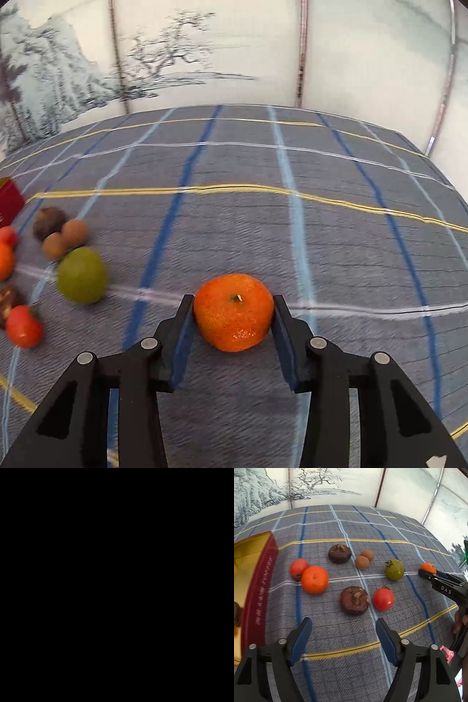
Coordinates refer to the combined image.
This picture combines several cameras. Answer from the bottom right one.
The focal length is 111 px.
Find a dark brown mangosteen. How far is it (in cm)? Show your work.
Position in the image: (354, 600)
Opposite edges: (339, 602), (368, 597)
Span in the image = √((368 - 339)² + (602 - 597)²) = 29 px
True span ≈ 3.8 cm
Depth = focal length × true span / span in the image = 111 × 3.8 / 29 = 14.5 cm
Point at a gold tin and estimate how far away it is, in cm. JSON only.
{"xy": [259, 583], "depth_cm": 12.3}
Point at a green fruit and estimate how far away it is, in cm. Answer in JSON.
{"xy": [394, 569], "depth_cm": 16.8}
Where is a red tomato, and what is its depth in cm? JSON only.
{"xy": [383, 599], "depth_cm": 13.9}
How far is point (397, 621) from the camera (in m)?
0.150
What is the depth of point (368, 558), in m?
0.192
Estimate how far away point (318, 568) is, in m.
0.147
